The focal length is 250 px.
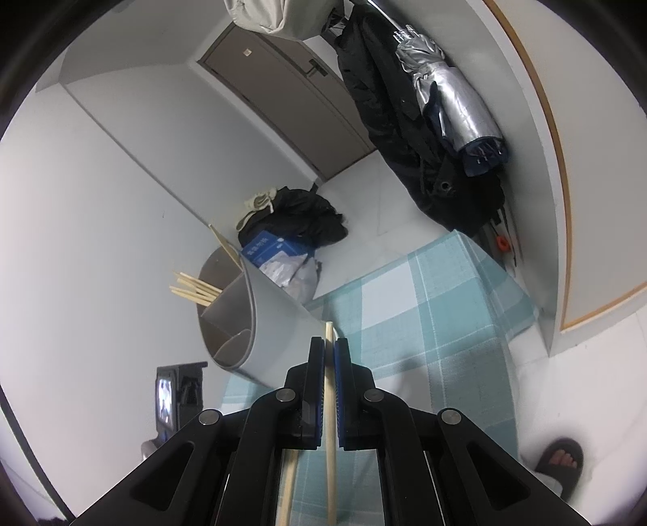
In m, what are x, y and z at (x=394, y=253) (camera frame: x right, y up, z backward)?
(0.276, 0.113, -1.044)

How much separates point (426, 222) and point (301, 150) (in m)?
1.851

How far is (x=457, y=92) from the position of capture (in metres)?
0.207

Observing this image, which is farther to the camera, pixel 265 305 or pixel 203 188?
pixel 203 188

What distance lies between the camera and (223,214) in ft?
4.794

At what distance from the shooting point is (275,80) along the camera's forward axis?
1764 mm

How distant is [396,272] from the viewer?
314mm

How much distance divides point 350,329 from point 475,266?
16.7 cm

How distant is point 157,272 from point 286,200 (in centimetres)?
78.5

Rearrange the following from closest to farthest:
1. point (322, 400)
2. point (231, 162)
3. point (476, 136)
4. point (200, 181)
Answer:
point (322, 400)
point (476, 136)
point (200, 181)
point (231, 162)

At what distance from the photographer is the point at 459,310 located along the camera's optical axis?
0.214m

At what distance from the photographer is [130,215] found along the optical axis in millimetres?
943

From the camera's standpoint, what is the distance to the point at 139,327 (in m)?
0.853

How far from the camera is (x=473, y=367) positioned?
171mm

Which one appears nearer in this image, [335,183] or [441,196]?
[441,196]

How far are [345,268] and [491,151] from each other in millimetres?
1020

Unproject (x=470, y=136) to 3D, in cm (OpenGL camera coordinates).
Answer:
(16.3, 16.7, -22.2)

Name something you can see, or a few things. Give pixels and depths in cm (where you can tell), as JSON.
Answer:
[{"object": "folded umbrella", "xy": [457, 105], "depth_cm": 21.4}, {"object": "holder", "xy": [246, 324]}, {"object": "chopstick", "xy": [330, 389]}]
